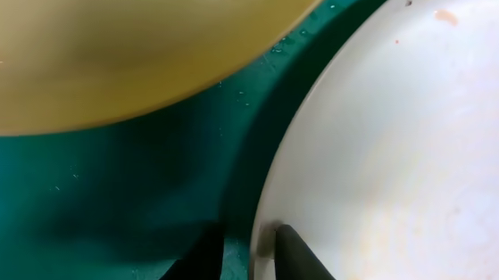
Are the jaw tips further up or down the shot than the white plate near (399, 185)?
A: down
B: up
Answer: A: down
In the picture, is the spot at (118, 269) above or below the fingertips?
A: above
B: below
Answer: B: below
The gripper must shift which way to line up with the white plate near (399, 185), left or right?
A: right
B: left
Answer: A: right
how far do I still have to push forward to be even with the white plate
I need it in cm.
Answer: 1.6 centimetres.
